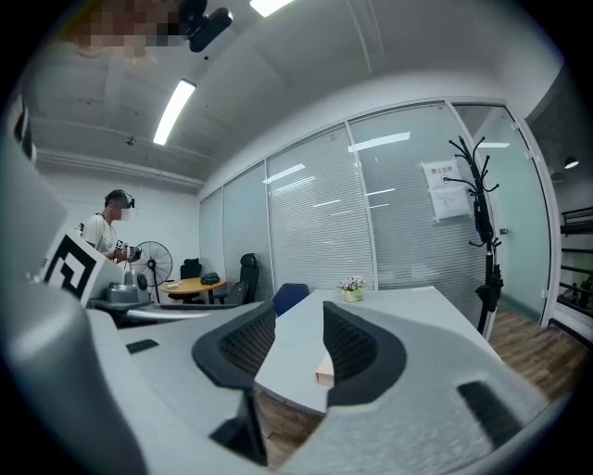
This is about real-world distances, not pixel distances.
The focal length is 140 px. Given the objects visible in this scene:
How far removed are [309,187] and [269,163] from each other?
2.367 feet

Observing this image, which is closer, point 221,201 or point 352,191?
point 352,191

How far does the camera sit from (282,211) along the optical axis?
1.508 meters

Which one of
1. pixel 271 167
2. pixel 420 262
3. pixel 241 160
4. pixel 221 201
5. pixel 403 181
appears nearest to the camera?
pixel 420 262

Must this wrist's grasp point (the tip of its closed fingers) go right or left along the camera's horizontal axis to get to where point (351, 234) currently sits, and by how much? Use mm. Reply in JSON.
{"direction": "right", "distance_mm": 451}

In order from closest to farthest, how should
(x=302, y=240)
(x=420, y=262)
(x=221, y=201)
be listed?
1. (x=420, y=262)
2. (x=302, y=240)
3. (x=221, y=201)

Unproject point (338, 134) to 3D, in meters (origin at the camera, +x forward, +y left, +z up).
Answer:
(1.199, -0.403, 0.992)

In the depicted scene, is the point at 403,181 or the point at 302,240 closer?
the point at 403,181

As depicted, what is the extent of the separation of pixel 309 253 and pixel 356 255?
43.7 cm

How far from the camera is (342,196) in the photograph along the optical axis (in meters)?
1.171

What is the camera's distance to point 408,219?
2.933ft

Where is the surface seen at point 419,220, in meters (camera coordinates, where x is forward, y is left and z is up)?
(0.848, -0.901, 0.095)

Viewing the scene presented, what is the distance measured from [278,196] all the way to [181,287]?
1734 mm

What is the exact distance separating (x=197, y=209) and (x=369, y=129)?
11.615 ft

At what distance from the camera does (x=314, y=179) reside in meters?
1.319

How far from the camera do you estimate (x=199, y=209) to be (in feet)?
9.234

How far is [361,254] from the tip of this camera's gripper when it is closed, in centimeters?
110.2

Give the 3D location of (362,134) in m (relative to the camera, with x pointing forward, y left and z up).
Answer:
(1.071, -0.597, 0.911)

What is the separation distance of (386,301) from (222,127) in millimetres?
3657

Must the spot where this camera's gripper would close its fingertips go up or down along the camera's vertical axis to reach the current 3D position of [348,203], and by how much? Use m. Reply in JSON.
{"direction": "up", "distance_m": 0.306}

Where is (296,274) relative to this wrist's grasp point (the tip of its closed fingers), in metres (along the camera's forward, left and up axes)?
(1.271, 0.007, -0.362)

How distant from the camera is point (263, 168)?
1.705 meters

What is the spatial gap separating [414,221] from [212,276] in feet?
7.619

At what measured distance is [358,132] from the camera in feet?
3.583

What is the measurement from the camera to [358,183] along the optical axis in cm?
110.2

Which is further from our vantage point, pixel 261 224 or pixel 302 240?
pixel 261 224

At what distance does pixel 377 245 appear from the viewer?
101.4 cm
